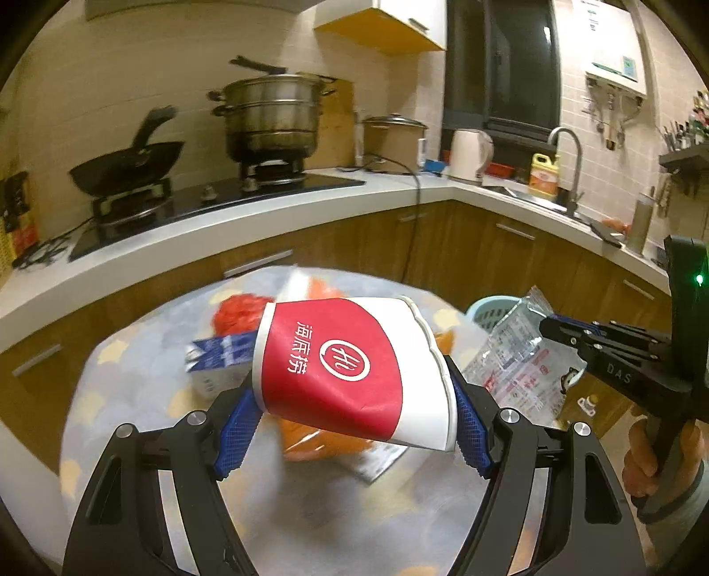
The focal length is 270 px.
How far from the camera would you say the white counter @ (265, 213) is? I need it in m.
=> 0.437 m
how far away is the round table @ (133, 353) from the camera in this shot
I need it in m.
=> 0.255 m
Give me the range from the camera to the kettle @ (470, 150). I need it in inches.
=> 36.6 in
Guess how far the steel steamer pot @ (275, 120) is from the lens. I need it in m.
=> 0.569 m
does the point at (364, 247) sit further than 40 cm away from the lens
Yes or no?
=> yes
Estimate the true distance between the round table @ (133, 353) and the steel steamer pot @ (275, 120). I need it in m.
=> 0.608 m
